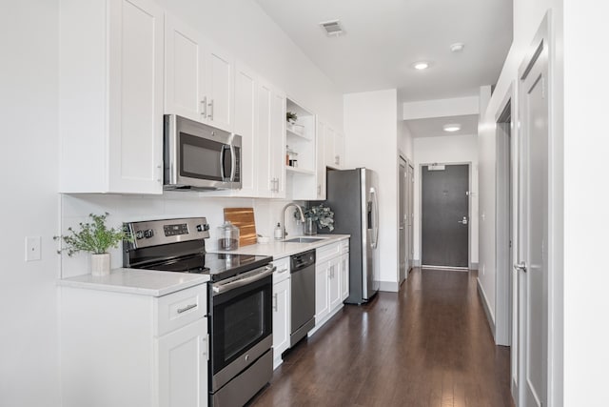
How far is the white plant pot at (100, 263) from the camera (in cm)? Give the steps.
Edge pixels: (100, 253), (100, 276)
Real size ~ 11.8 cm
Size in the image = 276 - 253 = 23 px
Focal length ~ 380 px
Distance from the camera = focal length * real size / size in the image = 380 * 11.8 / 23 = 195.0 cm
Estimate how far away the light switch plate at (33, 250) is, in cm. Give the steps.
Edge pixels: (33, 236), (33, 261)
Real size ~ 11.6 cm
Size in the image = 261 - 236 = 25 px
Distance from the camera = focal length * real size / size in the image = 380 * 11.6 / 25 = 176.3 cm
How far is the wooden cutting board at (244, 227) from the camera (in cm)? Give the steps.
Edge pixels: (240, 207), (240, 247)
Real size ~ 35.7 cm
Size in the image = 247 - 207 = 40 px
Distance from the camera = focal length * real size / size in the image = 380 * 35.7 / 40 = 339.2 cm
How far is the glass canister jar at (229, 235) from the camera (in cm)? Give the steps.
Edge pixels: (228, 220), (228, 250)
Real size ~ 24.0 cm
Size in the image = 250 - 220 = 30 px
Distance from the camera = focal length * real size / size in the image = 380 * 24.0 / 30 = 304.0 cm
